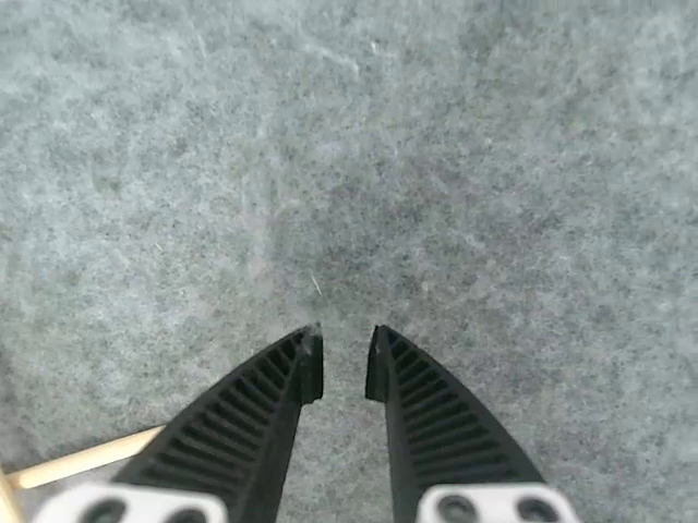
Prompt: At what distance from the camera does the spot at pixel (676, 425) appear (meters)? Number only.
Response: 0.136

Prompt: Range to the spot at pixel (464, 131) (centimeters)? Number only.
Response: 13.7

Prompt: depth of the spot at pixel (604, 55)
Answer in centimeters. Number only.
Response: 13.5

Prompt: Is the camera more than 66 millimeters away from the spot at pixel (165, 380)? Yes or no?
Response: Yes.

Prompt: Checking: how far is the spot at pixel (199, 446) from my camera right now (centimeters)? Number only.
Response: 8.4

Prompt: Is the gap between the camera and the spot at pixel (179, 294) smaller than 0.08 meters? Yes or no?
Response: No.

